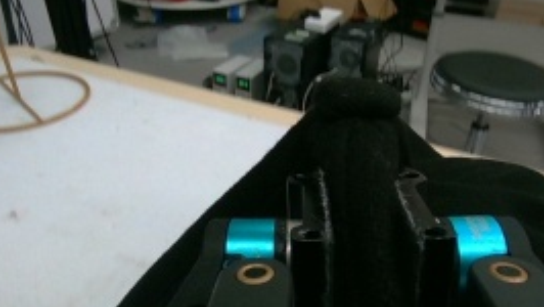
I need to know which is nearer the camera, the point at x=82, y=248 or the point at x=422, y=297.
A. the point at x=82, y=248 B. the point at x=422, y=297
B
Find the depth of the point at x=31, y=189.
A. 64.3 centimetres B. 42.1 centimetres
B
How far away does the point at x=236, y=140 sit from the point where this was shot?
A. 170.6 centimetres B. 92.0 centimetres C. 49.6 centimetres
C
